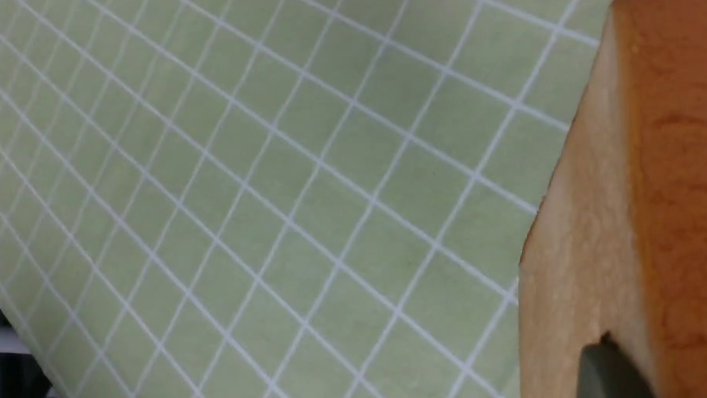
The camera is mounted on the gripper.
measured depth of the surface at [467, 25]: 38.6 cm
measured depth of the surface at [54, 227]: 58.3 cm
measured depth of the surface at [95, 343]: 51.1 cm
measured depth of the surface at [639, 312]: 9.8 cm
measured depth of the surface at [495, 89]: 36.5 cm
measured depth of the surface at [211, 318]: 44.6 cm
